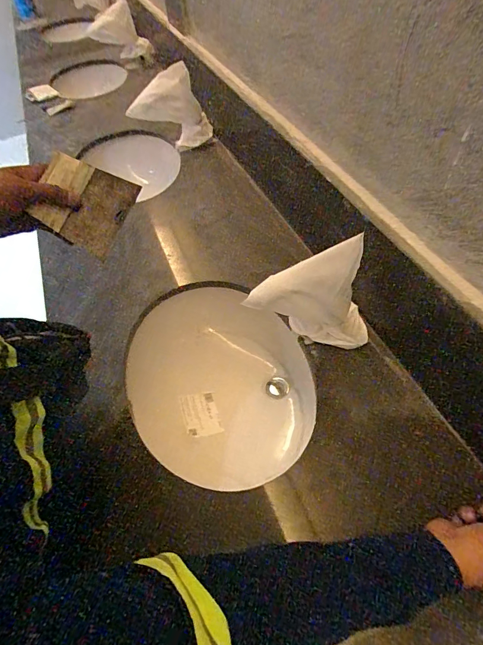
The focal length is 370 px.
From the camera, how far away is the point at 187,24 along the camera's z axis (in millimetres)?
1064

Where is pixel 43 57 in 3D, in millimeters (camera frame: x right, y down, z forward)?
(-1130, -1505, 2113)

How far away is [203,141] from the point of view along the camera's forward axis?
111.1 centimetres

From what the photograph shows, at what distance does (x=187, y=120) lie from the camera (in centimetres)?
103.8

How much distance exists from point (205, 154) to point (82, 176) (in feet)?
2.554

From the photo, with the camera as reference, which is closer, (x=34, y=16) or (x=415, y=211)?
(x=415, y=211)

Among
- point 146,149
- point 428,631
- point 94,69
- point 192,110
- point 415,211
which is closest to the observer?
point 428,631

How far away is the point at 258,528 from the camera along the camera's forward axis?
47.3cm

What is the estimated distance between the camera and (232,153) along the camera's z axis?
1080 mm

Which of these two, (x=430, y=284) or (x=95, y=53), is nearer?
(x=430, y=284)

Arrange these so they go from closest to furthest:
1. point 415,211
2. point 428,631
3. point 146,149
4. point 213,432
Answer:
point 428,631, point 415,211, point 213,432, point 146,149

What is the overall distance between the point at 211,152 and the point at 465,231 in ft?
2.789

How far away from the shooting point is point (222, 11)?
2.864 ft

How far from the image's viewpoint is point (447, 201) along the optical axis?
0.479m

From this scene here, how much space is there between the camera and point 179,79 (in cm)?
98.4

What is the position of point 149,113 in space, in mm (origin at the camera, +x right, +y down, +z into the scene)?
(-259, -586, 1043)

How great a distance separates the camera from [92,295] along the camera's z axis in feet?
2.699

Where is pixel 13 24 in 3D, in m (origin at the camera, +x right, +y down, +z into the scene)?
(-1.288, -1.687, 2.100)

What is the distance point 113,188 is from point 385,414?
0.523m

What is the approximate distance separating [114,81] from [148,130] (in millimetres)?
673

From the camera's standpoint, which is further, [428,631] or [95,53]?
[95,53]

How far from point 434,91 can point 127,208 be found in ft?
1.311

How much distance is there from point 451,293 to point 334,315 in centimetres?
19.1
